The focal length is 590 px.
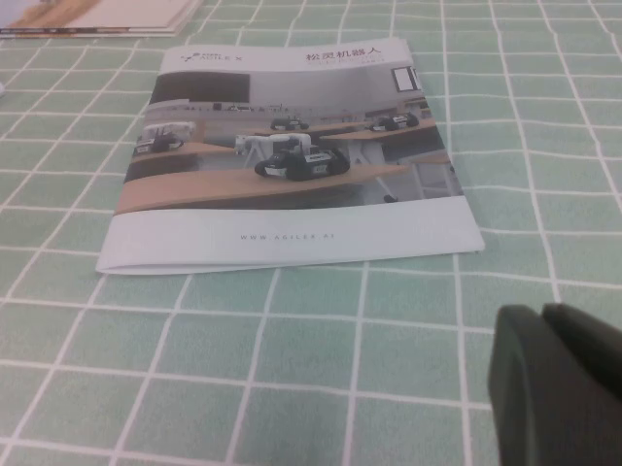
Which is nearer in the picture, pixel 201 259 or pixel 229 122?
pixel 201 259

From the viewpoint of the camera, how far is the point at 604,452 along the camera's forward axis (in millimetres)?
64

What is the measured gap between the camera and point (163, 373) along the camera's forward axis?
0.911 feet

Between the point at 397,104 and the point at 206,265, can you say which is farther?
the point at 397,104

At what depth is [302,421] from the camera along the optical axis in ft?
0.83

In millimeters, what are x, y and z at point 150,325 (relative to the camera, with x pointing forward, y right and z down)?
(301, -78, 44)

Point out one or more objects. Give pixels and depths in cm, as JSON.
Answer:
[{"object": "robot brochure", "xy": [293, 156], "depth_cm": 40.3}]

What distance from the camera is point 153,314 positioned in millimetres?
306

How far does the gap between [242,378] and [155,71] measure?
1.163 ft

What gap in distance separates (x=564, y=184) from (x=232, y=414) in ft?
0.81

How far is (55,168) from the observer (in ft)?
1.37

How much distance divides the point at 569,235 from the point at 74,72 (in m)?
0.44

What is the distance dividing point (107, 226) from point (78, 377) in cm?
11.3

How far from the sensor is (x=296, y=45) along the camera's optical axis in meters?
0.56

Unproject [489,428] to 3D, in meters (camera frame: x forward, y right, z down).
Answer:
(0.246, 0.077, 0.079)

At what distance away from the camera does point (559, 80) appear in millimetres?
472

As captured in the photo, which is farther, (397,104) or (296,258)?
(397,104)

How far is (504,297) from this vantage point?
0.984 ft
